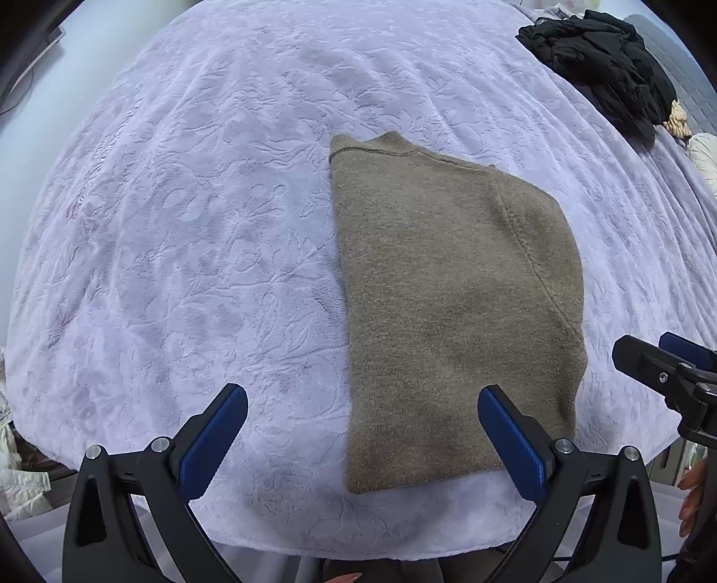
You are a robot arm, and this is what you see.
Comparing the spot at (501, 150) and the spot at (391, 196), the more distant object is the spot at (501, 150).
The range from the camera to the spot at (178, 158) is 0.230 m.
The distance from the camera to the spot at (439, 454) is 0.176 m.
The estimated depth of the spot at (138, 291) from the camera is 0.207 m.
